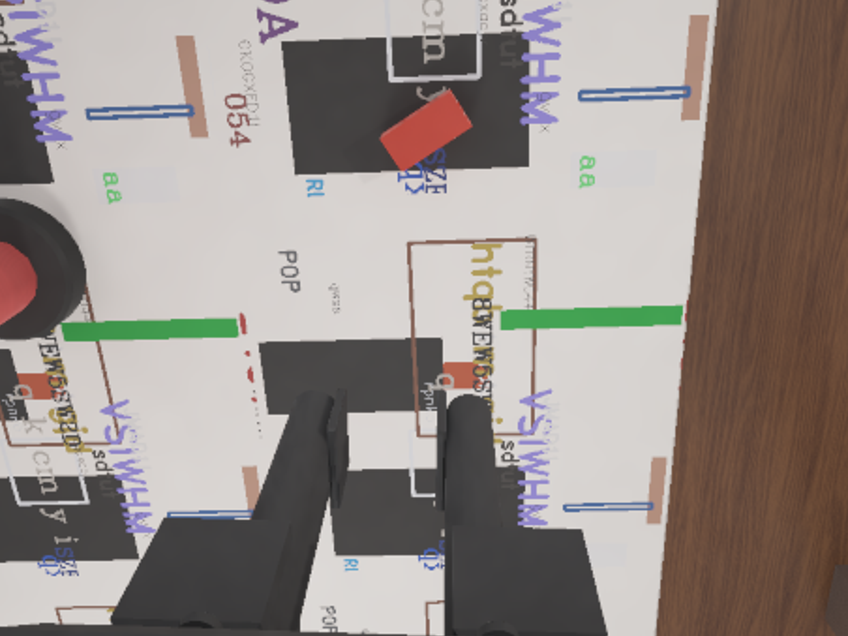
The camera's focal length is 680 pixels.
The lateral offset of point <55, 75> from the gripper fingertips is 218 millimetres left.
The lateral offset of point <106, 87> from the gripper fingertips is 189 millimetres left.
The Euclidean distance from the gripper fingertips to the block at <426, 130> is 265 millimetres.
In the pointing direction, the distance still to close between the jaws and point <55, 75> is 284 millimetres.
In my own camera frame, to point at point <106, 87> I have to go up.
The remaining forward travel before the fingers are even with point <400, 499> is 271 millimetres.
